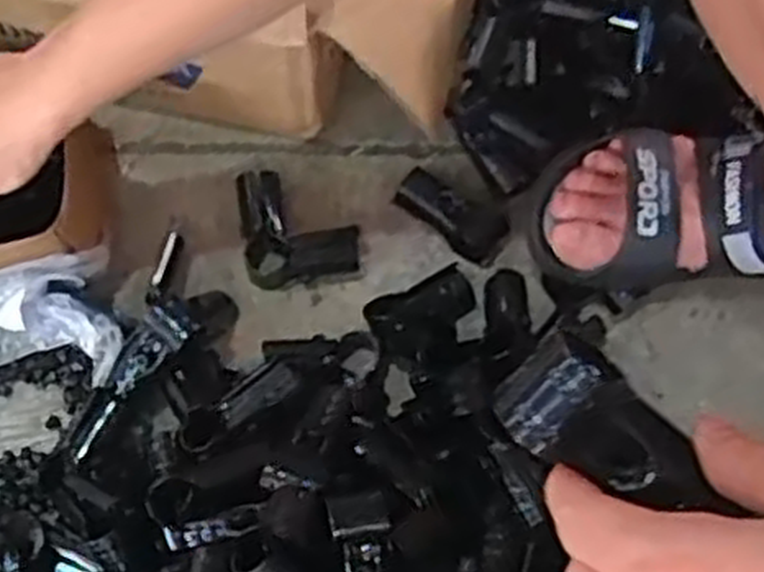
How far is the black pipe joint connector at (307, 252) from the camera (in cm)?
73.6
